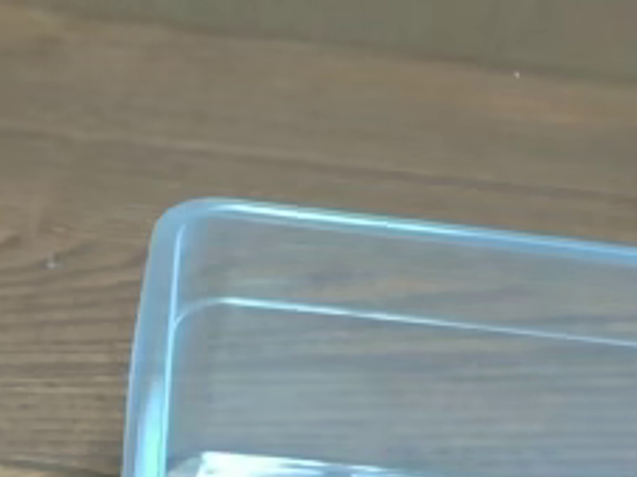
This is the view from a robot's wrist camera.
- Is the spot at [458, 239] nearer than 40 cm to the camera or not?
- Yes
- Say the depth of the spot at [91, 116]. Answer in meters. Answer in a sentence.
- The distance from the camera to the spot at [91, 116] is 0.478 m.
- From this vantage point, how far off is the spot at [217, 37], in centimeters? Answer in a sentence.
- Measured from the camera, the spot at [217, 37] is 59.2 cm away.
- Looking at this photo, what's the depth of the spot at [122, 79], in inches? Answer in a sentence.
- The camera sees the spot at [122, 79] at a depth of 20.4 in.
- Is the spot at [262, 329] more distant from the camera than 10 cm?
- Yes
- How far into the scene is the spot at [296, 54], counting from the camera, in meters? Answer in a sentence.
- Seen from the camera, the spot at [296, 54] lies at a depth of 0.595 m.
